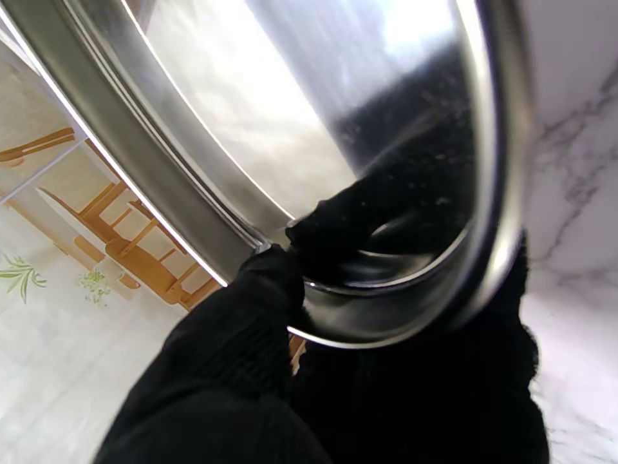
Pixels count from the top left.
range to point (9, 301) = 57.0 cm
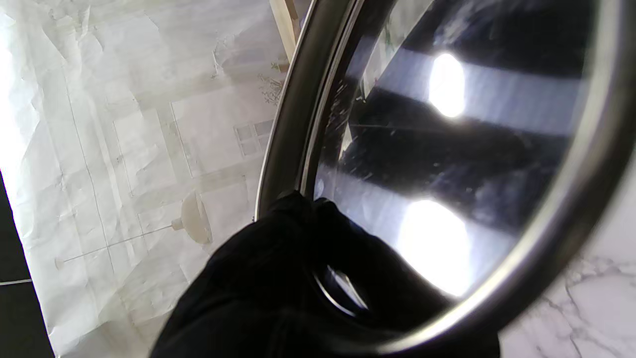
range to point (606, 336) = 23.3 cm
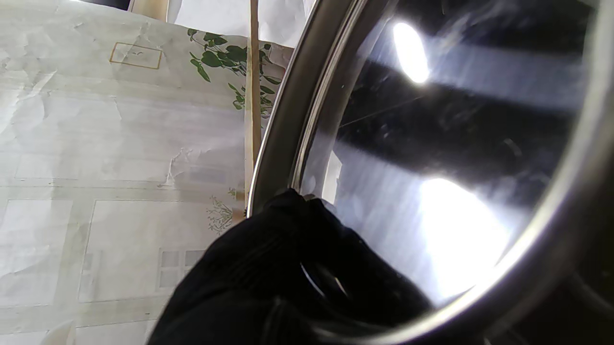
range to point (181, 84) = 79.4 cm
